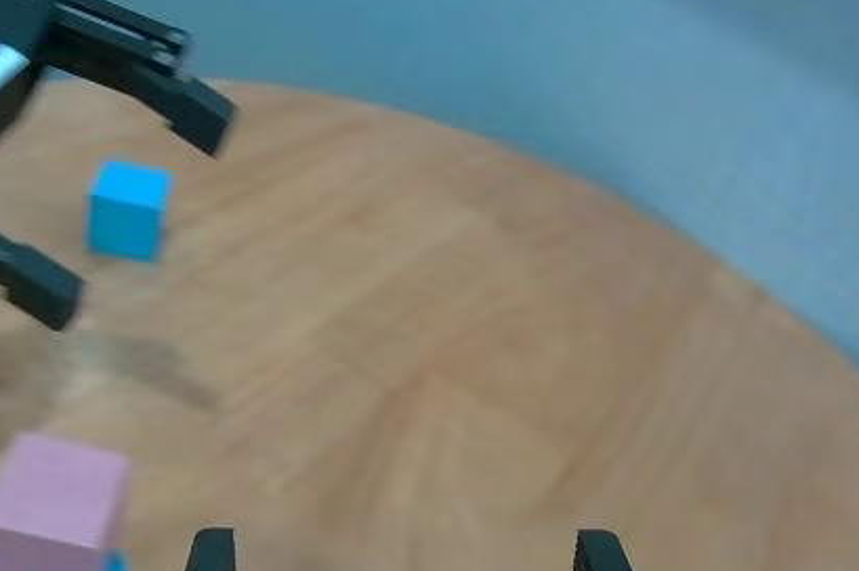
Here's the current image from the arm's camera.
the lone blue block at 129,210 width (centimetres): 3.3
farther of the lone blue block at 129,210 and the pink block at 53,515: lone blue block
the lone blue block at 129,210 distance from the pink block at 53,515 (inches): 7.4
